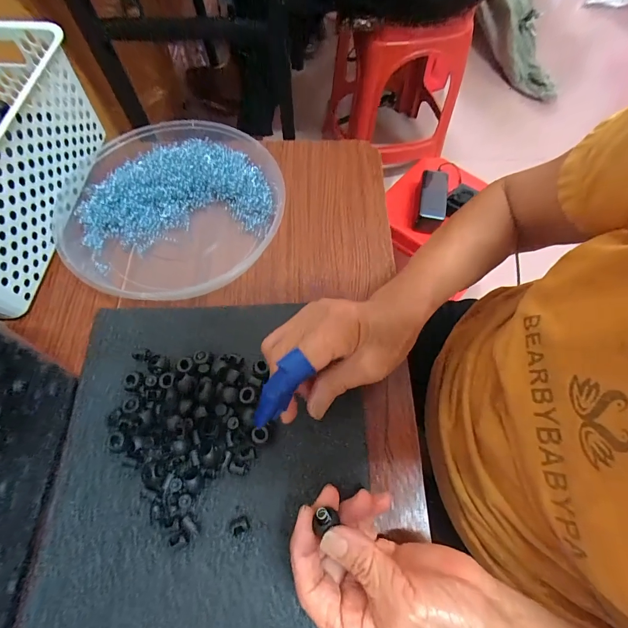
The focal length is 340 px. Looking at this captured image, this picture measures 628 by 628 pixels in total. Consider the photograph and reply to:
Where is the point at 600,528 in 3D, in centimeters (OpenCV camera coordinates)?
(17.3, 13.0, 20.3)

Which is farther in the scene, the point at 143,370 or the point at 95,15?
the point at 95,15

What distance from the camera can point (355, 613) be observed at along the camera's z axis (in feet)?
0.62

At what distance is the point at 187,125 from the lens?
405mm

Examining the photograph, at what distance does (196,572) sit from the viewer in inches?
9.48

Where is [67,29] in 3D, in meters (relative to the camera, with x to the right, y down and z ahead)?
(-0.455, -0.525, 0.618)

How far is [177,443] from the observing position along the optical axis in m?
0.26

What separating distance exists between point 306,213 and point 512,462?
319 mm

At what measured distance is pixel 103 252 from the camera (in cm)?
36.1

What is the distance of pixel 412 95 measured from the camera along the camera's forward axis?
1140 millimetres

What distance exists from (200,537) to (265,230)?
292mm

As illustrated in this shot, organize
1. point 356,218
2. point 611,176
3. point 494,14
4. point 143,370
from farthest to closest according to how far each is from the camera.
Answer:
point 494,14 > point 356,218 > point 143,370 > point 611,176

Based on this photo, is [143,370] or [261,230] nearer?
[143,370]

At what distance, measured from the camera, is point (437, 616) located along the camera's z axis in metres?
0.17

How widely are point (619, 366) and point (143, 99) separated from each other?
0.95 metres

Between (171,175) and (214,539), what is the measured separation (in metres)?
0.35

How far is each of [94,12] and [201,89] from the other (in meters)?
0.38

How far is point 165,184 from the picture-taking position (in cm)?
37.3

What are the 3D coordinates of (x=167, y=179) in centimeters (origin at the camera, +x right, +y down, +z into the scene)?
(-16.3, -14.9, 37.4)

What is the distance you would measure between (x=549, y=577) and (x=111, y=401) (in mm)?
382

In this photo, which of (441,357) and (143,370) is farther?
(441,357)

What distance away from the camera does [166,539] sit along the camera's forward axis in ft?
0.81

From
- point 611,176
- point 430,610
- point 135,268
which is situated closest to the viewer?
point 430,610
